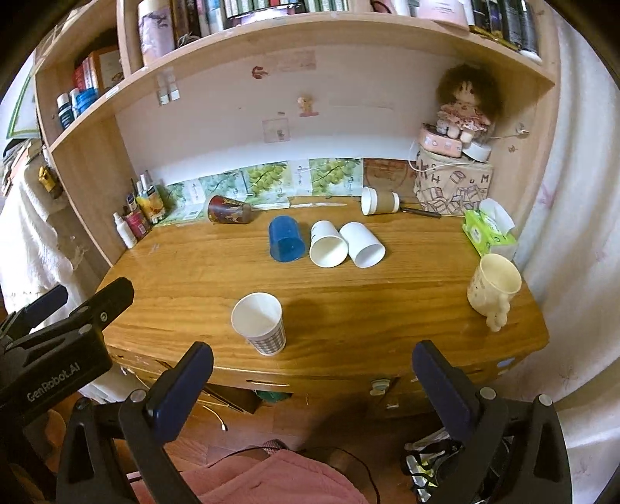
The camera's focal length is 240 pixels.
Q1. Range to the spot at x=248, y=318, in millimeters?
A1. About 335 millimeters.

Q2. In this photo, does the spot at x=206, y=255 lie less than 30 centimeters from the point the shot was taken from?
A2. Nope.

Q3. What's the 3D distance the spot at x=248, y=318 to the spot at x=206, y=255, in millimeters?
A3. About 289 millimeters.

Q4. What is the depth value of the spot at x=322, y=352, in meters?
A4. About 0.355 meters.

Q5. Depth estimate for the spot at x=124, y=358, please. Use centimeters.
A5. About 45.8 centimeters.

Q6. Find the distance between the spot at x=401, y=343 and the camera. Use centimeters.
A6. About 35.1 centimeters.

